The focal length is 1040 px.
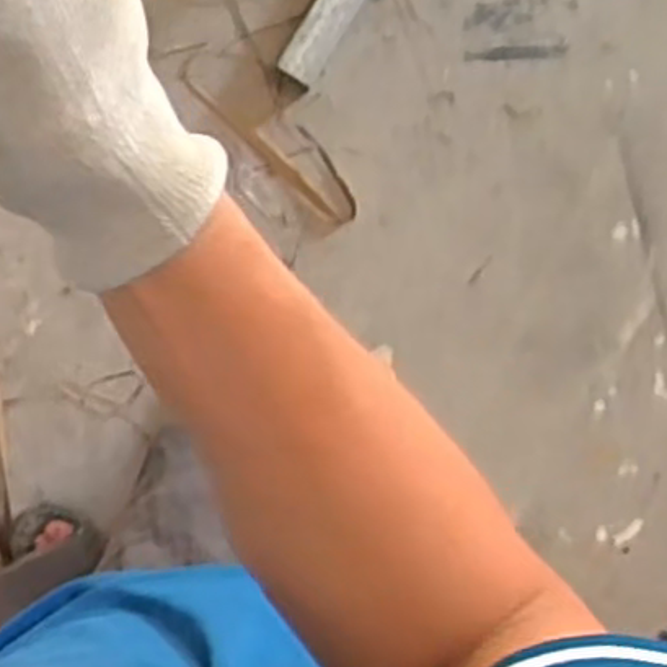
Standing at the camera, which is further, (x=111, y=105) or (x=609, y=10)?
(x=609, y=10)

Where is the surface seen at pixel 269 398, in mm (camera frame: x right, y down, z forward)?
(-18, 18, 287)

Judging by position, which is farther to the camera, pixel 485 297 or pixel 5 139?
pixel 485 297

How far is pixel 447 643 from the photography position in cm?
31.3

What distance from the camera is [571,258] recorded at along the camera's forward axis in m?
1.272

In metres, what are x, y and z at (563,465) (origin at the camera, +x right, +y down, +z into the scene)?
(0.279, 0.161, 1.298)

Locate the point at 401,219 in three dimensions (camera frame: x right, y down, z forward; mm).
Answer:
(82, -137, 1261)

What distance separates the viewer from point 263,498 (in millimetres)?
302

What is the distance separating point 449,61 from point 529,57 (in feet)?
0.302

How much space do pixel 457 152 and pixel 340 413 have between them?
99.5 cm

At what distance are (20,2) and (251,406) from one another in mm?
125

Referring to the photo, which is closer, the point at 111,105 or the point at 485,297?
the point at 111,105

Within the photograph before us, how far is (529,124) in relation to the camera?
1250 millimetres

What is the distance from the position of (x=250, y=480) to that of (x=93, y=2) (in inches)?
5.59

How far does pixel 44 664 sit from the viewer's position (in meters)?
0.441

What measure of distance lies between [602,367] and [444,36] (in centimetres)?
43.7

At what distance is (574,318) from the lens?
127.8cm

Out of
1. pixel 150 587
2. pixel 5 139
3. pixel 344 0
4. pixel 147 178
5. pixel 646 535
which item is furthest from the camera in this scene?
pixel 646 535

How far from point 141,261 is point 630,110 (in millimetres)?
1104

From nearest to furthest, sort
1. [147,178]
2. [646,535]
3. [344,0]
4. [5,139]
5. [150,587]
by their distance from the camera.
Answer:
[5,139] → [147,178] → [150,587] → [344,0] → [646,535]

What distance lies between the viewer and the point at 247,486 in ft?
0.993

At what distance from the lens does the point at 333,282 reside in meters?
1.263

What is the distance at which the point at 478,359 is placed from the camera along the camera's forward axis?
1.281 m
